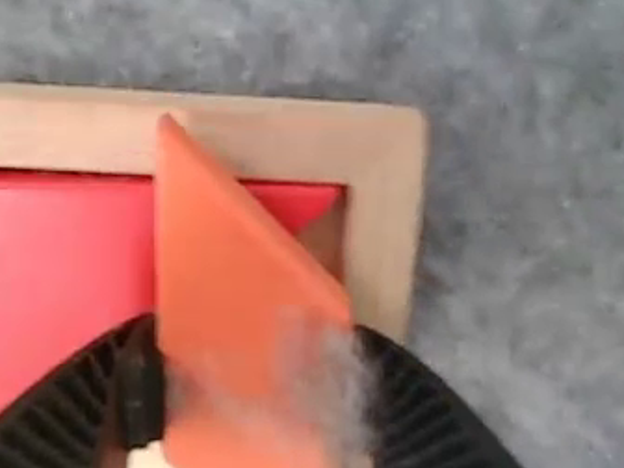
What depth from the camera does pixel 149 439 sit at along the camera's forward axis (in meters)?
0.114

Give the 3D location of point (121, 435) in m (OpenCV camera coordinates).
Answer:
(-0.025, 0.027, 0.110)

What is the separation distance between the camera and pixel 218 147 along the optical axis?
0.376 ft

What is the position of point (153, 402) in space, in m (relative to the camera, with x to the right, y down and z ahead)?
(-0.022, 0.023, 0.115)

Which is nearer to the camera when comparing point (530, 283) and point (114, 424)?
point (114, 424)

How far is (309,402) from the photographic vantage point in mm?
110

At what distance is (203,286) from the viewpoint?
10.9cm

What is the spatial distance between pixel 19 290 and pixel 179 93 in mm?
38

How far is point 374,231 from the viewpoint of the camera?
4.74 inches

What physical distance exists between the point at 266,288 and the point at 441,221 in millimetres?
39

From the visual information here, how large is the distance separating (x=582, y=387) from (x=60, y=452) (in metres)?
0.088

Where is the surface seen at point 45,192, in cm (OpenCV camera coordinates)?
(-3.7, -0.6, 11.6)

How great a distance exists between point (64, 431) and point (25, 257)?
0.030 m

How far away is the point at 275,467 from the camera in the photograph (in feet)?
0.384

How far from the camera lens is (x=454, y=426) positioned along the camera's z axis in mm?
107

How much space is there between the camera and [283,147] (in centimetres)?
11.5

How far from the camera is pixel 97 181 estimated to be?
4.62 inches

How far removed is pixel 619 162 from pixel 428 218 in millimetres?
29

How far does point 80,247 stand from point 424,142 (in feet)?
0.167
